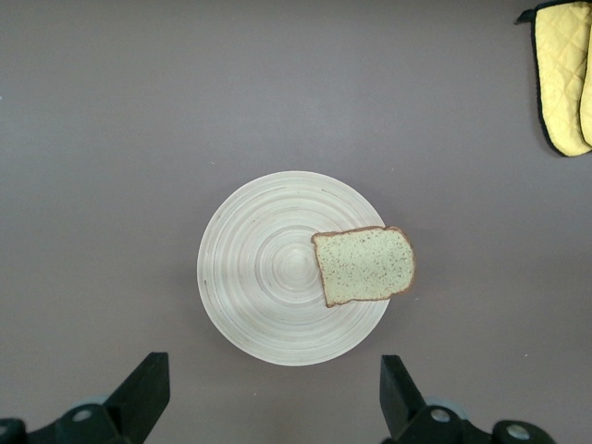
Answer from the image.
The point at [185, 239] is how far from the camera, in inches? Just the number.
22.7
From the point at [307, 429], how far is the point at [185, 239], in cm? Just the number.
38.4
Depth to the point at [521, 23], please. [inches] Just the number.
21.0
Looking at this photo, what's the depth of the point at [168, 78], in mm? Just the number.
547
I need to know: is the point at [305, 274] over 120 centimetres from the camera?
No
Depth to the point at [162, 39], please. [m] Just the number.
0.540
